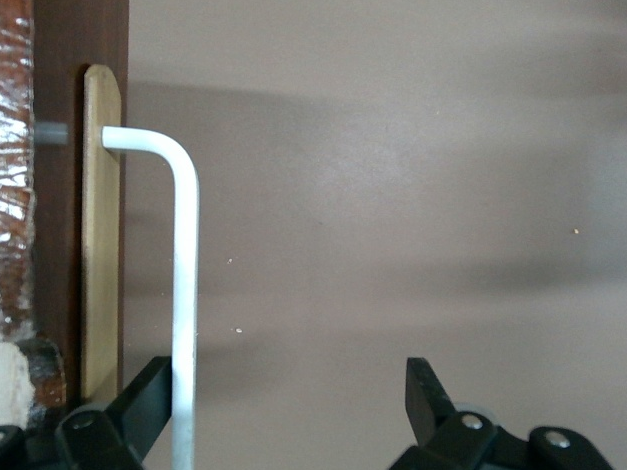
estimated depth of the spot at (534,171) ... 0.34m
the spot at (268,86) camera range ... 0.30m
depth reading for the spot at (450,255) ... 0.33m
